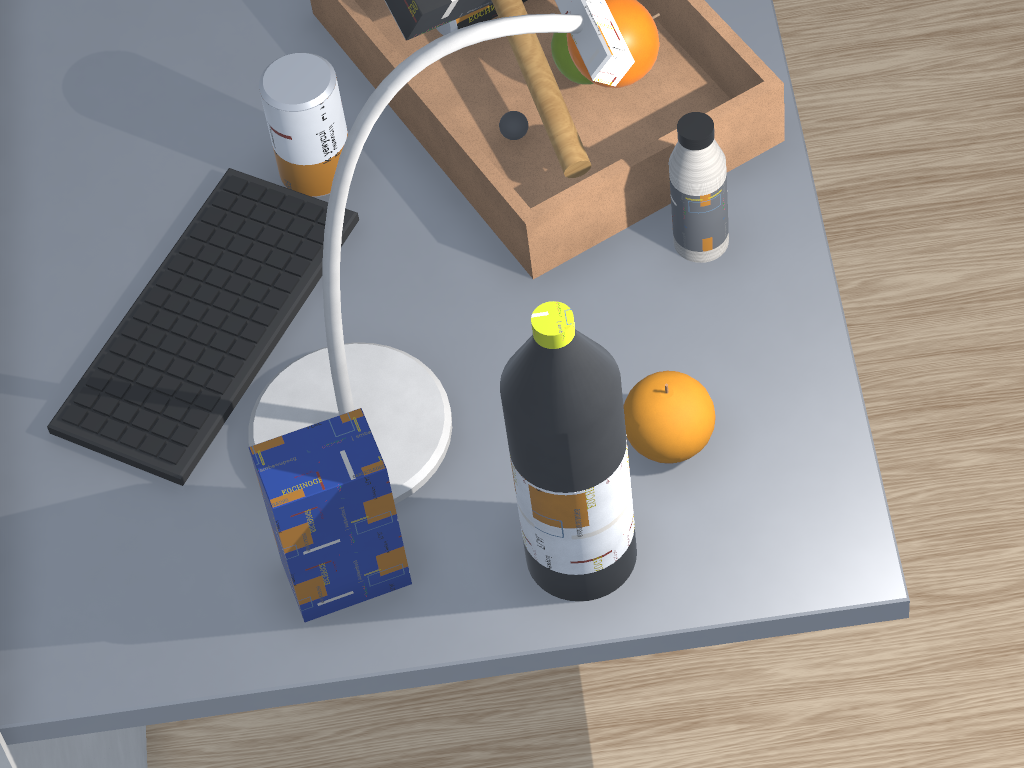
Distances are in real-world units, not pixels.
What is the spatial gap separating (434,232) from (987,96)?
1.115 m

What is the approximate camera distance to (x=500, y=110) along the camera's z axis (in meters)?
2.485

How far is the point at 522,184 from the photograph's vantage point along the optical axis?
243.4cm

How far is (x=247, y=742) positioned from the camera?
9.494ft

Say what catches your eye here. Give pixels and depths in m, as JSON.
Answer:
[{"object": "can", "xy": [304, 121], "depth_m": 2.363}, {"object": "box", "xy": [332, 514], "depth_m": 2.097}]

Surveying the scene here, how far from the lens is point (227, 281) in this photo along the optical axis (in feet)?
7.827

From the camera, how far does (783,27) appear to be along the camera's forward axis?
340.3 cm

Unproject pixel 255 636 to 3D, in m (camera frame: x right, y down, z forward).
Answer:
(-0.201, 0.198, 2.195)

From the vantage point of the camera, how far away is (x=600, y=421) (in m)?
2.006

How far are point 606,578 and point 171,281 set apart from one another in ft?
1.593

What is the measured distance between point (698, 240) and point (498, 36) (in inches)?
16.70

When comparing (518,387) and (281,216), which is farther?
(281,216)

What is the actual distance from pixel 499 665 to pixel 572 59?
1.822ft

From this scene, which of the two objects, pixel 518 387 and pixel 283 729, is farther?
pixel 283 729

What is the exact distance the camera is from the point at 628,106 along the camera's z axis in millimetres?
2475

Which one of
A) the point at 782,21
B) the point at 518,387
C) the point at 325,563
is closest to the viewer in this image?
the point at 518,387

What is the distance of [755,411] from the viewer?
2278mm

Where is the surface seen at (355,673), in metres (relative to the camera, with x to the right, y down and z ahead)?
(-0.121, 0.224, 2.168)
